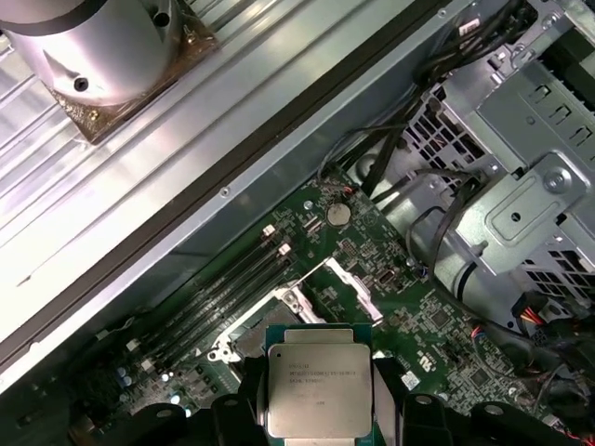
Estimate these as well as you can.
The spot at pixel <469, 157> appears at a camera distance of 26.5 cm.
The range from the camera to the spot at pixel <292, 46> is 36.3 cm.
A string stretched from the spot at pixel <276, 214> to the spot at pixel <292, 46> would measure 17.3 cm.
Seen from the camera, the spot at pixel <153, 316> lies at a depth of 31.7 cm.
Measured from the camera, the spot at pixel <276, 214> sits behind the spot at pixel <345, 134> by 4.2 cm.
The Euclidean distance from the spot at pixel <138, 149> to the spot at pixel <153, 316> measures 16.3 cm.
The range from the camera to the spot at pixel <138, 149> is 36.0 cm.
